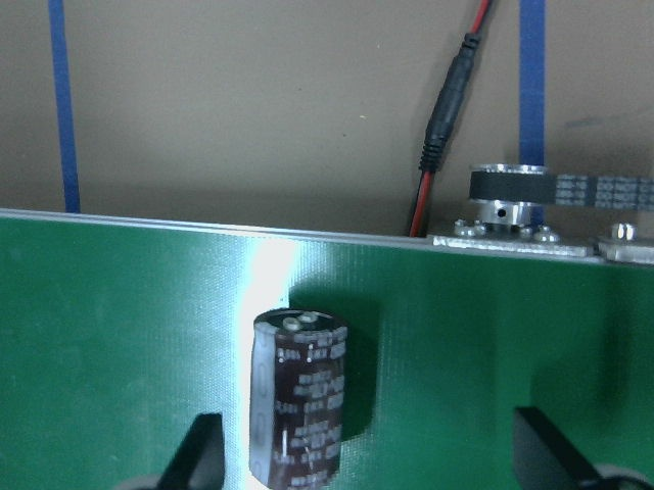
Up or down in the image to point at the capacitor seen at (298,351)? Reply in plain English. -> Go up to aim at the capacitor.
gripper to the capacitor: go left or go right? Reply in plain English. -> Going by the photo, left.
